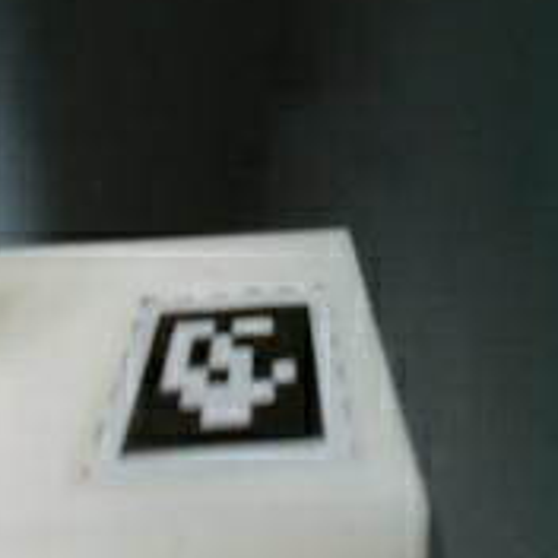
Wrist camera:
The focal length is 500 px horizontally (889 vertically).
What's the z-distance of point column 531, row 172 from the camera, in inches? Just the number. 5.1
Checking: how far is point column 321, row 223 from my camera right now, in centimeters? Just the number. 13.1
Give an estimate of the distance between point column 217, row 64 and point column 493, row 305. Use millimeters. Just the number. 82
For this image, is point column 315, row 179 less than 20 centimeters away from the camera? yes
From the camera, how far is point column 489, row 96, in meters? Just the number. 0.124
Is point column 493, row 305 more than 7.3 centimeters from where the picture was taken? yes
